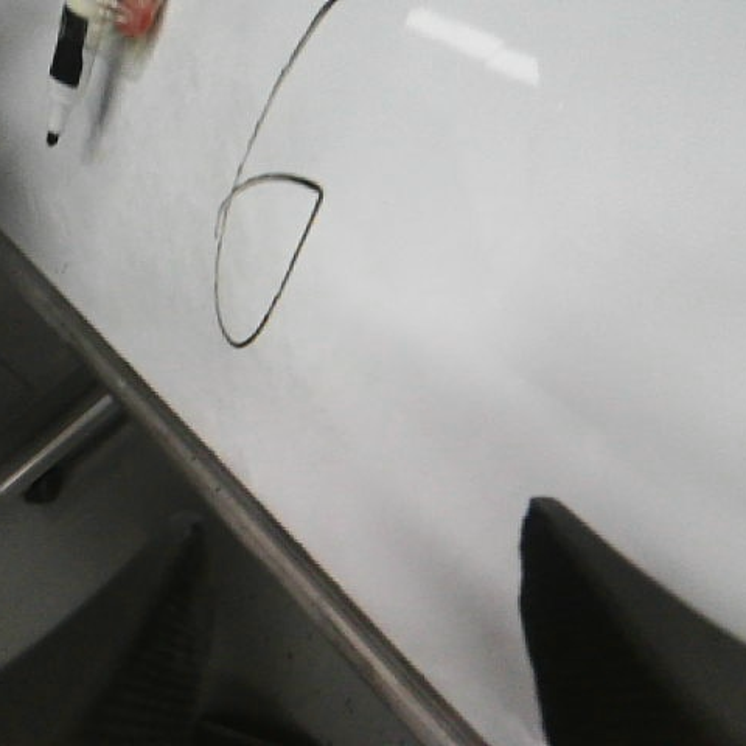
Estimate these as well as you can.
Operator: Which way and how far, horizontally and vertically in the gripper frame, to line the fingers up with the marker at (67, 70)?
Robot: Left: 124 mm; up: 70 mm
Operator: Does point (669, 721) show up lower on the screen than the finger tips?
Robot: Yes
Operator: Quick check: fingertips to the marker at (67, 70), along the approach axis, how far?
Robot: 255 mm
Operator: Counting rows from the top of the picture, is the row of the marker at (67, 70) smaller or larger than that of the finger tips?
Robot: Smaller
